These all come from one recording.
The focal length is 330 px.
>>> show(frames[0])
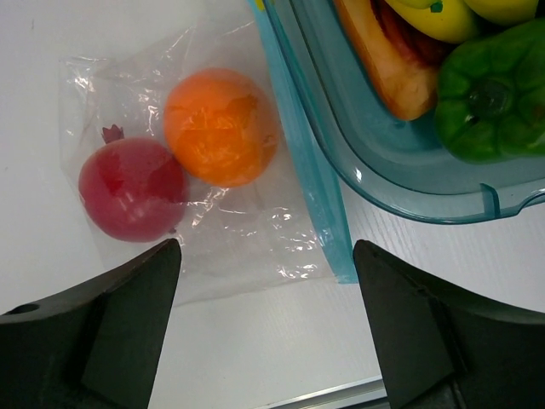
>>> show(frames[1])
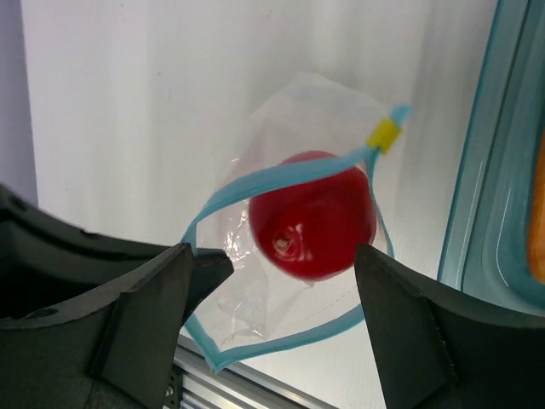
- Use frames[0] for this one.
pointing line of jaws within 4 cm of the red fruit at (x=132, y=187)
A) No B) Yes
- A
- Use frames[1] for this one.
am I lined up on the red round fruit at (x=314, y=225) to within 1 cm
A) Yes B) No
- B
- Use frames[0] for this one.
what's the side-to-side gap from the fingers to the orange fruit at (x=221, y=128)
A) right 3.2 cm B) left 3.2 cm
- B
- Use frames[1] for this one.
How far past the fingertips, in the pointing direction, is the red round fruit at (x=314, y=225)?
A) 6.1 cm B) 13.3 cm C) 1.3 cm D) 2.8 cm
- D
